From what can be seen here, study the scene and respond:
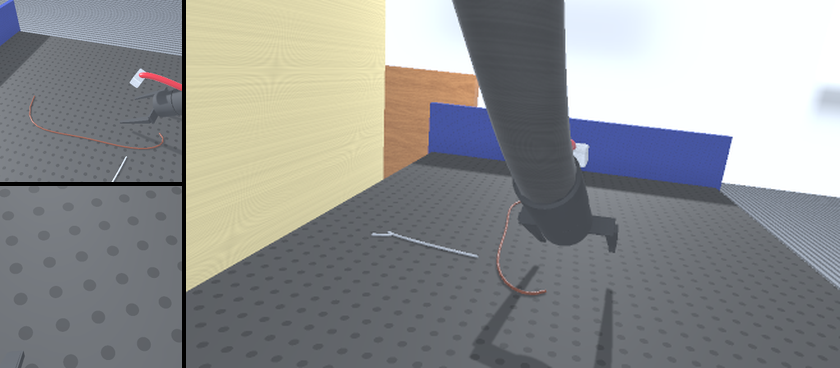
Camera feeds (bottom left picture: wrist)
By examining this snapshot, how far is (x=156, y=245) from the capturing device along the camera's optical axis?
188mm

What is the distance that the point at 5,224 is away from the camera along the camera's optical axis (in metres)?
0.19

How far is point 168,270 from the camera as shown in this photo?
178mm

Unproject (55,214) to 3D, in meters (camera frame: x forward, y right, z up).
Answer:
(0.195, -0.029, 0.050)

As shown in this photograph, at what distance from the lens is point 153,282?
0.567 feet

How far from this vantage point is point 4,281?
0.17 meters

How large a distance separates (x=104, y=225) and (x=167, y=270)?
0.198 feet

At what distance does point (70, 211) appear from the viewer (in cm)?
19.8

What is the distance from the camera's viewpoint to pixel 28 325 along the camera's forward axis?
0.15 metres

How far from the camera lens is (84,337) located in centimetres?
15.1

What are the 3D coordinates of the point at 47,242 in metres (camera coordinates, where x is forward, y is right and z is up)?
(0.183, -0.033, 0.026)

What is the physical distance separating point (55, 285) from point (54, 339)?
38 millimetres

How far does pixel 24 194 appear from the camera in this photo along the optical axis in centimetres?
20.3

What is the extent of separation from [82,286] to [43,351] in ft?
0.17

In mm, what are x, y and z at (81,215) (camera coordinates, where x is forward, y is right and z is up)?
(197, -8, 49)
